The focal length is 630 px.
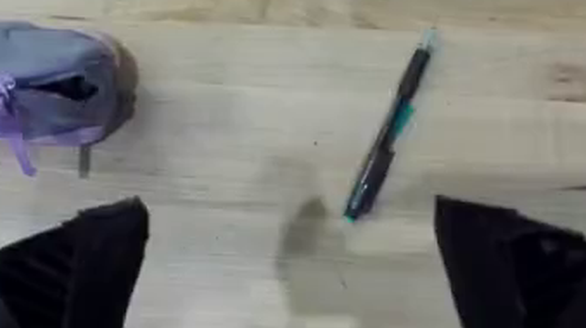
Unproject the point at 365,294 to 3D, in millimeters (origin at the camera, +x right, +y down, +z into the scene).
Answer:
(50, 90, 437)

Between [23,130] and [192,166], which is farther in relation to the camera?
[192,166]

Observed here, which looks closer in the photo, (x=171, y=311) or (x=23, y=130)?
(x=23, y=130)

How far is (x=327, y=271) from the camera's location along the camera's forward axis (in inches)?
17.35

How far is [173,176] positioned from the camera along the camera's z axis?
0.459 meters

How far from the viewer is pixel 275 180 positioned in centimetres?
45.1

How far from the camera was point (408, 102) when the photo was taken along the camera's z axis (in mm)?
441

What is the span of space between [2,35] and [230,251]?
20.9cm

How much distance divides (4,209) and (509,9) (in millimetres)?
394

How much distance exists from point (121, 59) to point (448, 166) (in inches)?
9.86

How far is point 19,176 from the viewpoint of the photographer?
470mm

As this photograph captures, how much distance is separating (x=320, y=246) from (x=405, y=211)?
0.064m

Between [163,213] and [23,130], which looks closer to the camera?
[23,130]

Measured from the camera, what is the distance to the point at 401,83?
0.444 m

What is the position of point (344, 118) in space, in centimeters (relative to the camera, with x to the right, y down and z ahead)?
(3.7, -3.3, 45.0)

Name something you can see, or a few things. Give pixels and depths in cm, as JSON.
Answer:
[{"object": "dark pen", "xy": [391, 123], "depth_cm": 44.0}]

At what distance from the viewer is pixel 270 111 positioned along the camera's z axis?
456mm

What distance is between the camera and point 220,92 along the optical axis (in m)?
0.461
